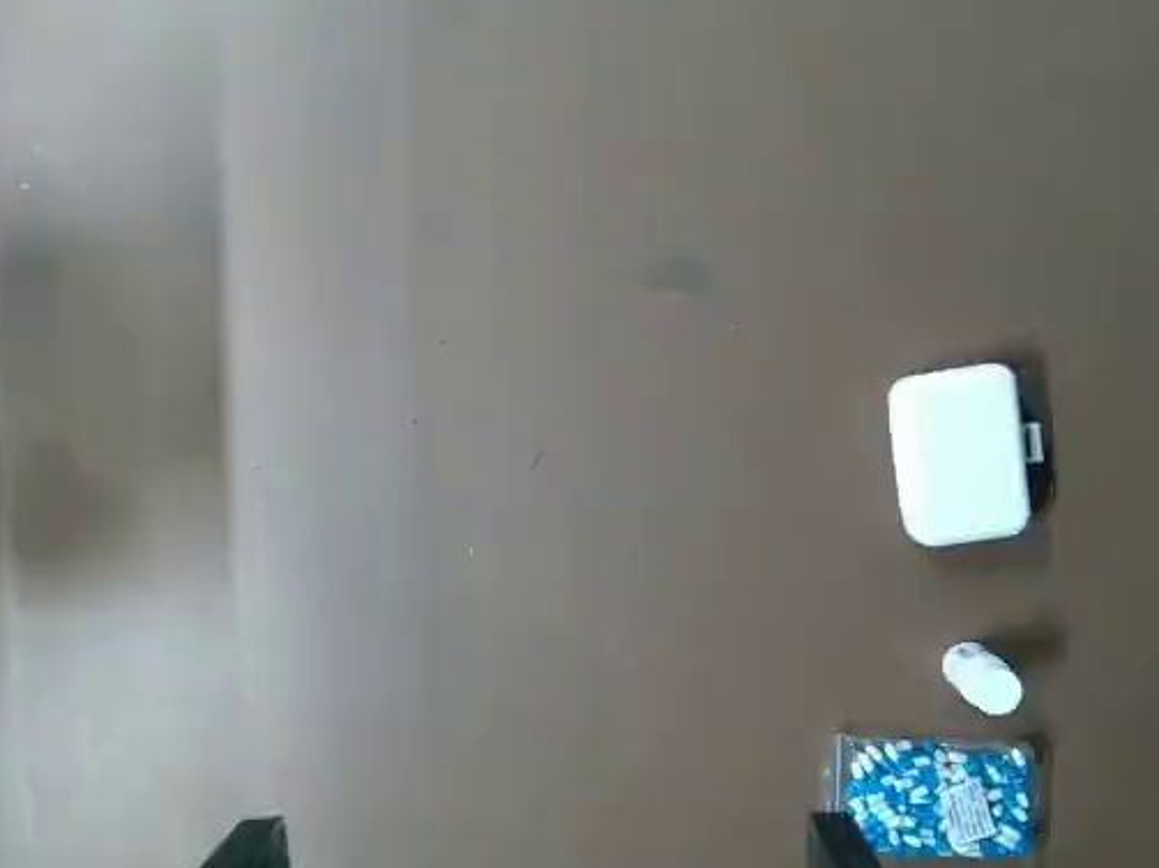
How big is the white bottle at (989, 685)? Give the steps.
True span: about 5.7 cm
Opposite edges: (951, 647), (1012, 709)
Span in the image = sqrt((1012 - 951)^2 + (709 - 647)^2) = 87 px
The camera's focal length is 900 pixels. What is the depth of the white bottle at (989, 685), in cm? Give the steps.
Distance from the camera = focal length * true span / span in the image = 900 * 5.7 / 87 = 59.0 cm
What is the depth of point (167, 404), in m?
0.604
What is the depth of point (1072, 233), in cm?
55.7
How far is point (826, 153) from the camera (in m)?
0.560
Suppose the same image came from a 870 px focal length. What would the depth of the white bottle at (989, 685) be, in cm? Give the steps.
Distance from the camera = focal length * true span / span in the image = 870 * 5.7 / 87 = 57.0 cm
